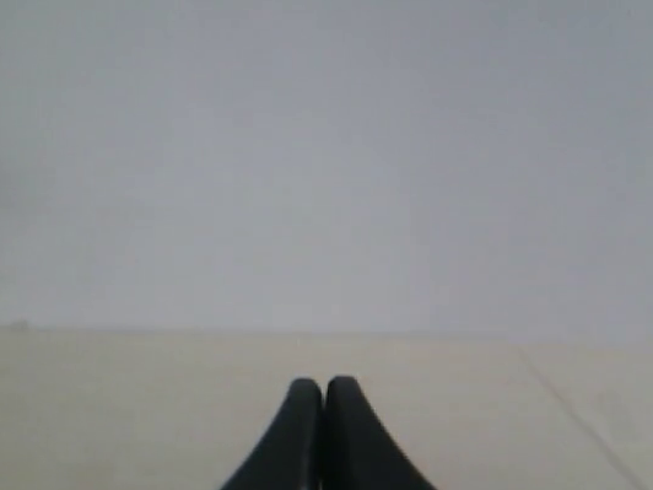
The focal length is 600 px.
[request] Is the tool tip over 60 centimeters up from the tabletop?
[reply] No
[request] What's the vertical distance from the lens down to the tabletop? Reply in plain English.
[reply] The camera is at 33.8 centimeters.
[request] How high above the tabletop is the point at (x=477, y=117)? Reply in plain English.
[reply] Its height is 28.0 centimeters.
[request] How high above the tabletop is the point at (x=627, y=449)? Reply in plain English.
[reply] It's 0.0 centimeters up.
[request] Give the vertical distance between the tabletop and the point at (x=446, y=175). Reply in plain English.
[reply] It's 21.4 centimeters up.
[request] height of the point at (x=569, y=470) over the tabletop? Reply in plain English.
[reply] It's 0.0 centimeters up.
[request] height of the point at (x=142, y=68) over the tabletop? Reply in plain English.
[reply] Its height is 30.0 centimeters.
